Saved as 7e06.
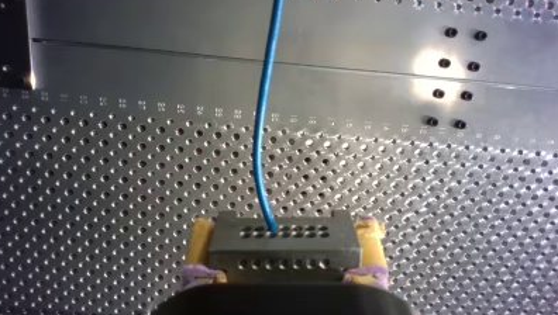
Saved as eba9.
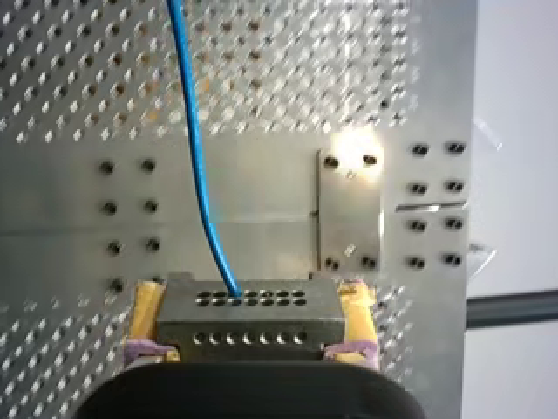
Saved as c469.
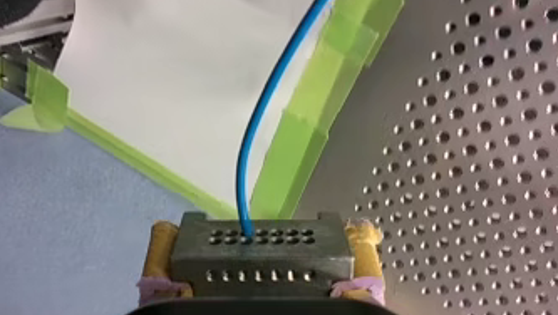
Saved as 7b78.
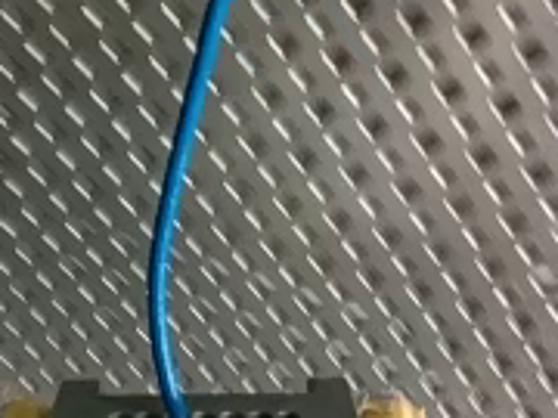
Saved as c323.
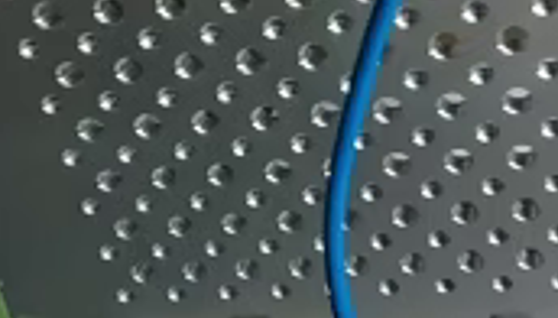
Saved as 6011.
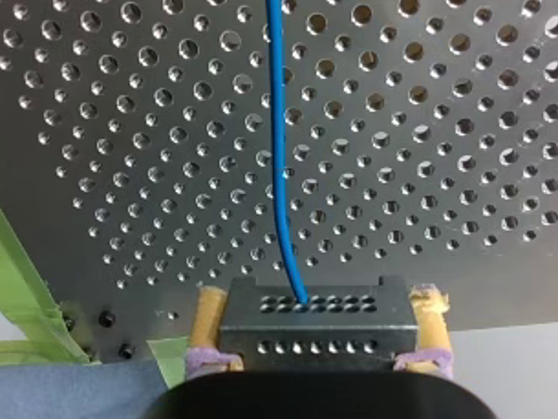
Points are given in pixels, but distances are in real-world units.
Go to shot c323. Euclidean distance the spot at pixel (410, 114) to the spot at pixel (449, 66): 2.1cm
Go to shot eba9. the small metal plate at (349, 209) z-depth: 42.2cm
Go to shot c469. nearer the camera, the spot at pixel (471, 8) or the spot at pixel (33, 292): The spot at pixel (471, 8)
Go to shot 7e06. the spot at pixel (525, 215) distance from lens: 49.6cm
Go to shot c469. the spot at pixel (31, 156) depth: 55.7cm
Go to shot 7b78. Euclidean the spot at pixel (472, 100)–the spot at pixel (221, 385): 16.3cm
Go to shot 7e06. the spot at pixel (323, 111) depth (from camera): 45.9cm
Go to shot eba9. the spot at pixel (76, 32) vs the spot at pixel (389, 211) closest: The spot at pixel (76, 32)
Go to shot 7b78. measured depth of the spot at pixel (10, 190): 38.3cm
